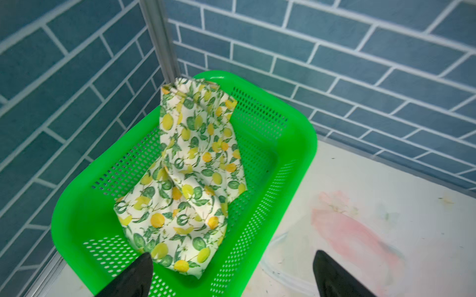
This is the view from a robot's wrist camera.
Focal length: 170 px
The gripper tips — how far from the cloth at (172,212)? Roughly is fine. Tell me briefly.
Answer: Looks like 217mm.
